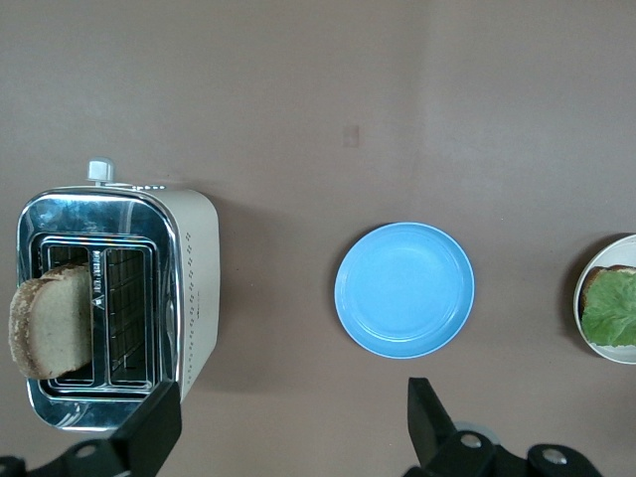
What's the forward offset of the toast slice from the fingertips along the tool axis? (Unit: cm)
17.7
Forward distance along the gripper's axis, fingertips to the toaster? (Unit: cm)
24.7
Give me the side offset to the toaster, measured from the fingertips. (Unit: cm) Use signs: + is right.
-12.6
